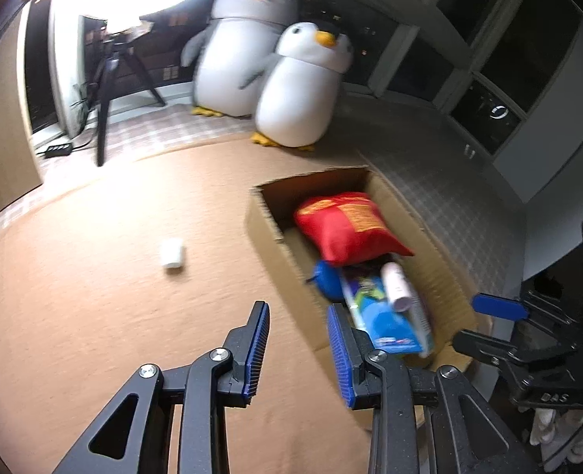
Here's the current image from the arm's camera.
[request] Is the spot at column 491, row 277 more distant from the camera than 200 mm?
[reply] yes
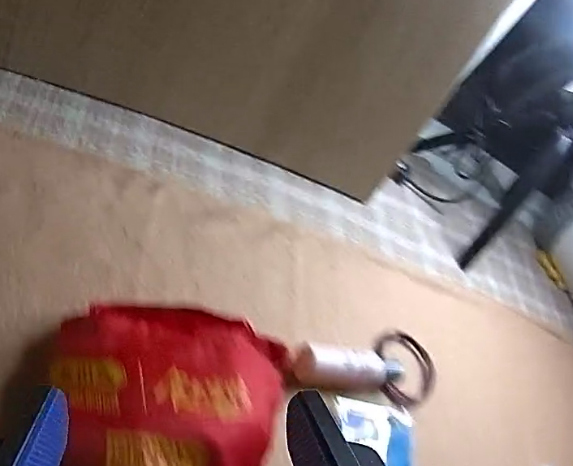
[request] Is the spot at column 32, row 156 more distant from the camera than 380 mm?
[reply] no
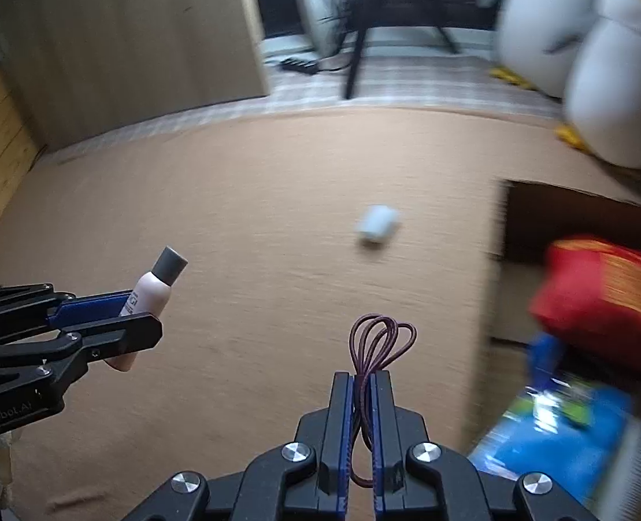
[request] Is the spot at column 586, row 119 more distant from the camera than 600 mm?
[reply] no
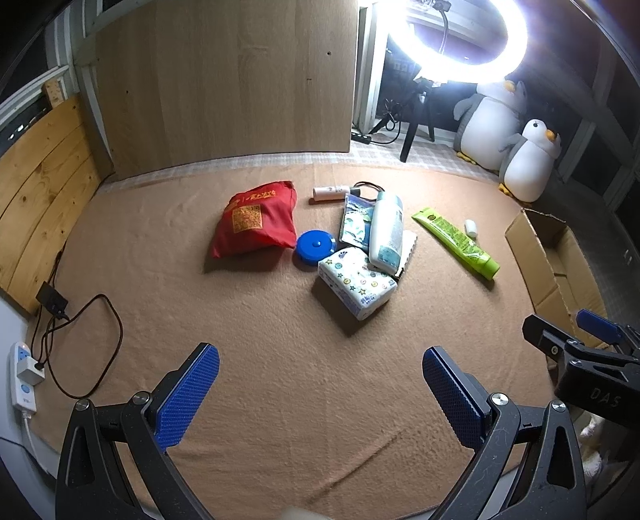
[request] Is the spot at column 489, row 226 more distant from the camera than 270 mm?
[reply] yes
